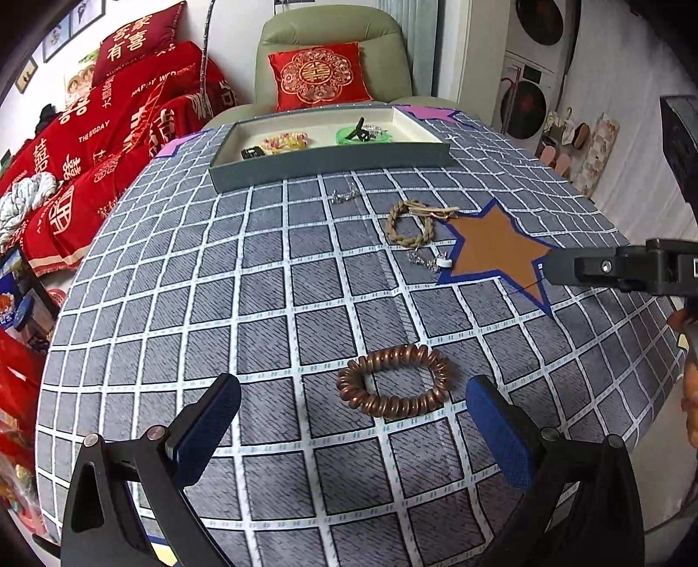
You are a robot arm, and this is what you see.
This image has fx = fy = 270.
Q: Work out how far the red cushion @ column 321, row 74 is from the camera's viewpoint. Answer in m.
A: 0.841
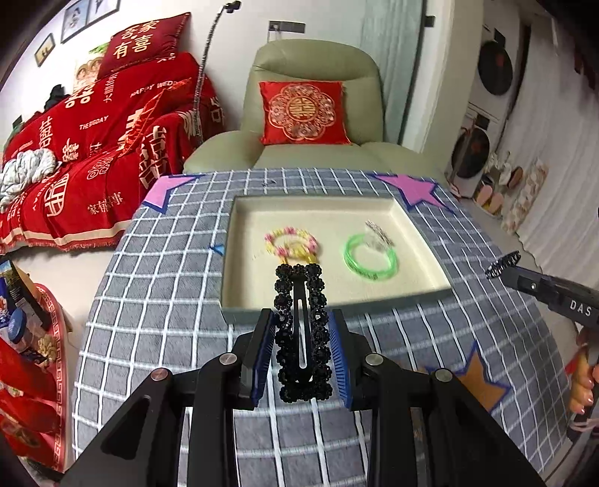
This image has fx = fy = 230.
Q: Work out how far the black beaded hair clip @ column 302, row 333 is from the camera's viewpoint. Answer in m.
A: 0.118
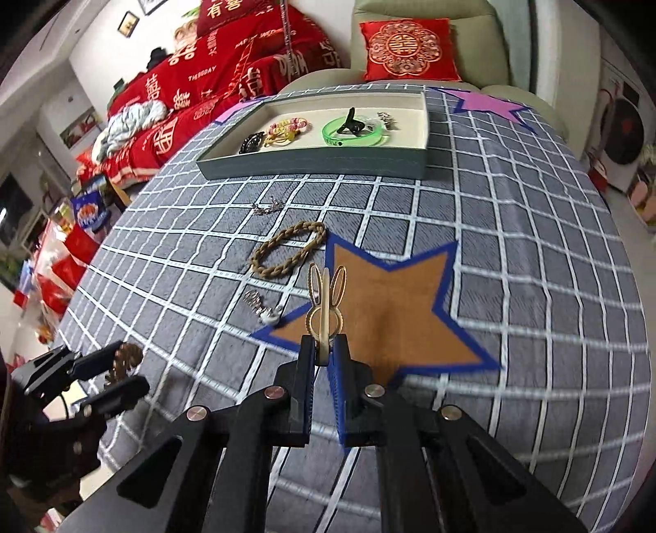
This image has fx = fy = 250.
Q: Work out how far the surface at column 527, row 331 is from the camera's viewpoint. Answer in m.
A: 0.126
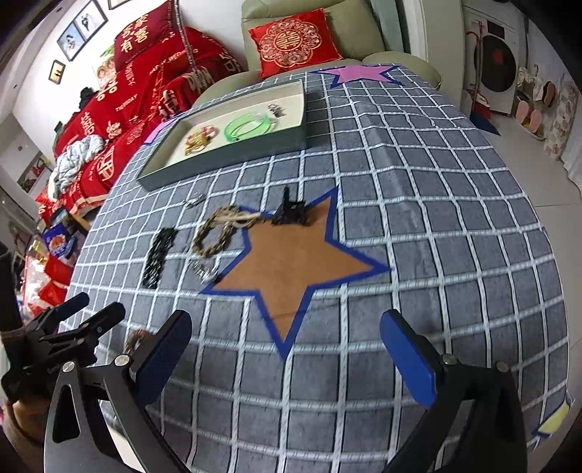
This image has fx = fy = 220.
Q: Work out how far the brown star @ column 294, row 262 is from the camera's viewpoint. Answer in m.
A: 0.187
